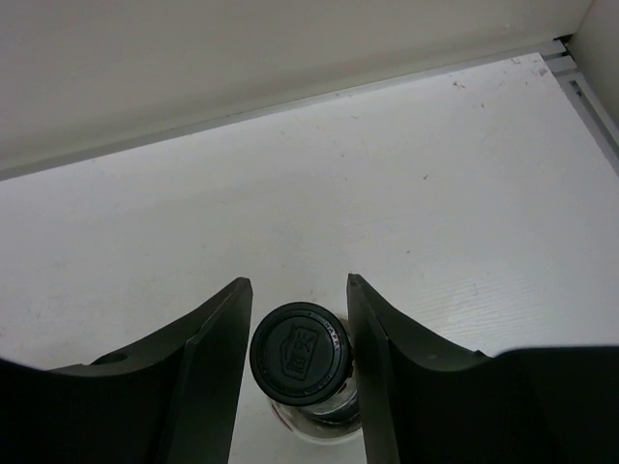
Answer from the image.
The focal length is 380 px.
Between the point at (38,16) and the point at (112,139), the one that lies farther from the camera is the point at (112,139).
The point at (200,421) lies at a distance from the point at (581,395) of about eight centimetres.
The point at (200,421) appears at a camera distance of eight centimetres.
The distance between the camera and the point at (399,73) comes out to forty-nine centimetres.
